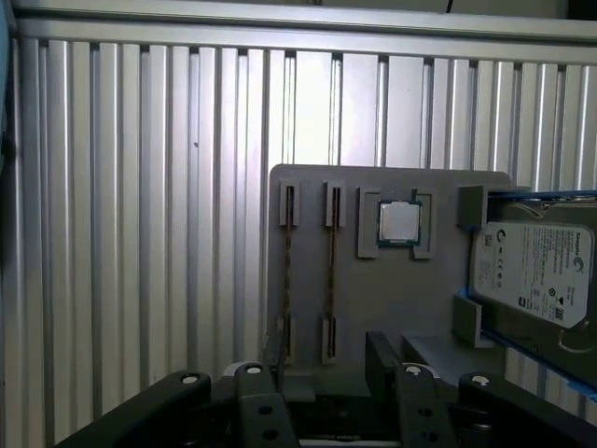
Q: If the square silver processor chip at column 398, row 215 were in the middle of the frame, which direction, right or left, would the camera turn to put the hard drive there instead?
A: right
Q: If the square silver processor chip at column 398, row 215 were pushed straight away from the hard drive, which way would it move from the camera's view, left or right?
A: left
